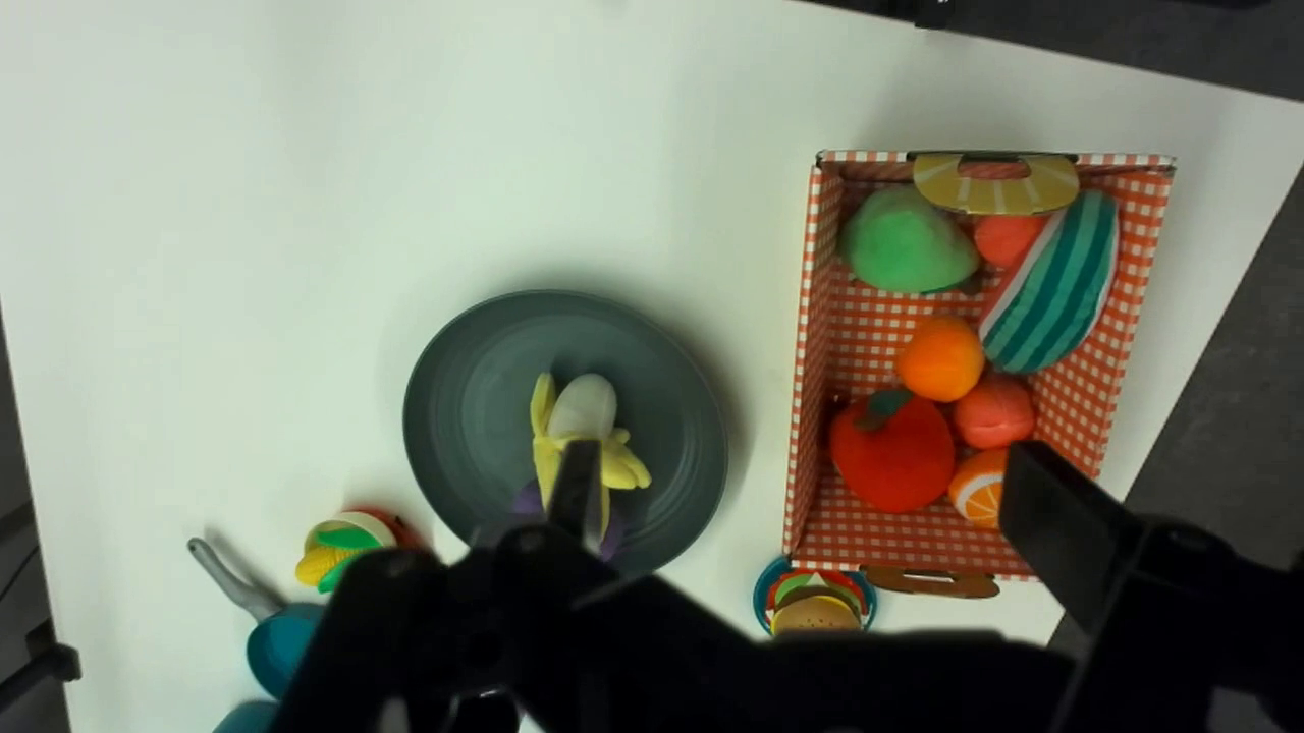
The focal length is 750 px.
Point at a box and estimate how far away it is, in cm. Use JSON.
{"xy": [809, 346], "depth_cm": 45.4}
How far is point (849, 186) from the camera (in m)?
0.49
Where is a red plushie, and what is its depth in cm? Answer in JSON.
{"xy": [893, 453], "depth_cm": 48.5}
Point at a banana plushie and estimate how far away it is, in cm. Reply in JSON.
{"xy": [587, 406], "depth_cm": 54.3}
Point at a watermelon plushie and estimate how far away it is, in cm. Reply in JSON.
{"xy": [1055, 290], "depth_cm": 41.0}
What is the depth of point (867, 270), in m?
0.46
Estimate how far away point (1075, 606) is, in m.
0.13
